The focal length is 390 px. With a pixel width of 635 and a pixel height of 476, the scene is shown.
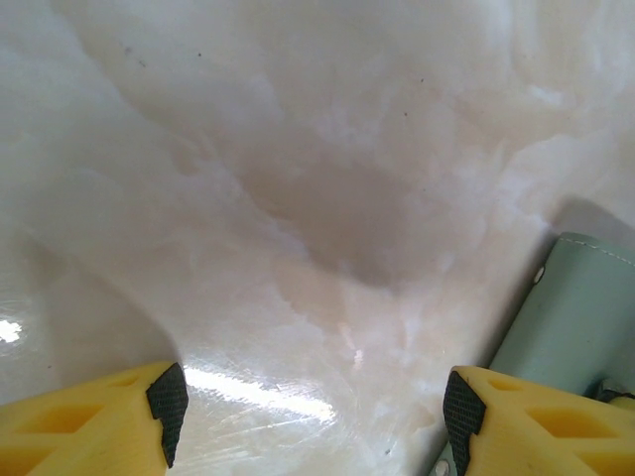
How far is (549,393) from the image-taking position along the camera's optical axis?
75 mm

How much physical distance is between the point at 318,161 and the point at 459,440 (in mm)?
71

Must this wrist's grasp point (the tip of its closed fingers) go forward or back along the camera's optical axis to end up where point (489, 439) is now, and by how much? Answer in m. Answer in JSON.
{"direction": "back", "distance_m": 0.022}

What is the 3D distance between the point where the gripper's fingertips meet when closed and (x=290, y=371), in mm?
16

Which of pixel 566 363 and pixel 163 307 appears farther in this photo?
pixel 566 363

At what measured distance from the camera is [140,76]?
7.7 centimetres

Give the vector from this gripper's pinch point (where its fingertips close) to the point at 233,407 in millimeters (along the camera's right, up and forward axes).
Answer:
(-22, -10, 11)

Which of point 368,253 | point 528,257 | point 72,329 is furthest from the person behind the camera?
point 528,257

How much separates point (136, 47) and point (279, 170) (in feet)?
0.123

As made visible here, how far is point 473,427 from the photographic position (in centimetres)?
7.9

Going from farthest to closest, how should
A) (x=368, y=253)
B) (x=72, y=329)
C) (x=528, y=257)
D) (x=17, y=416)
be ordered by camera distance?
(x=528, y=257)
(x=368, y=253)
(x=72, y=329)
(x=17, y=416)

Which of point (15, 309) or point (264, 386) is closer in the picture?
point (15, 309)

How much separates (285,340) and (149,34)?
0.077 metres

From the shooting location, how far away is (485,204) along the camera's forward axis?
0.116m

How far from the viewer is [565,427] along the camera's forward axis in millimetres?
71

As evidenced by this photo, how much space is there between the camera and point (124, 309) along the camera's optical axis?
88 millimetres

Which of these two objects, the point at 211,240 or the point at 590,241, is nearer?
the point at 211,240

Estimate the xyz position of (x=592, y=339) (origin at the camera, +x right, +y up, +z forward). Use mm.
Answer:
(93, -32, 127)

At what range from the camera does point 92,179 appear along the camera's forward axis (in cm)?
7.9

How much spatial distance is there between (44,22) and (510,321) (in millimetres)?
149

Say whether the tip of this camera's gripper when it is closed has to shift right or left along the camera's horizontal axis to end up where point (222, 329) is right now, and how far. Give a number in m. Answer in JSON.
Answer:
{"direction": "left", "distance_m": 0.023}

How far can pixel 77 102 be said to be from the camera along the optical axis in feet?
0.244

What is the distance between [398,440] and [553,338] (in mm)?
60

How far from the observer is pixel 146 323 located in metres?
0.090

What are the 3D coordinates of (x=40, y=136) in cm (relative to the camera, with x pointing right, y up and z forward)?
(-5.2, 2.0, 7.4)

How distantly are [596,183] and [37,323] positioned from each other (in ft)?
0.544

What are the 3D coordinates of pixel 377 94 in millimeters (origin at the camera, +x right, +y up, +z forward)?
(16, 36, 95)
